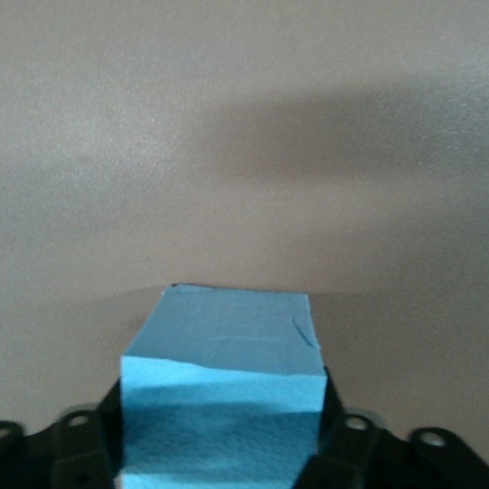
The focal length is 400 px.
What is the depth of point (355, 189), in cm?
15.1
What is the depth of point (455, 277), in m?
0.159
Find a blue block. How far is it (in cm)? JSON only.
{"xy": [223, 377], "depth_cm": 11.3}
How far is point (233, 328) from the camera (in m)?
0.134
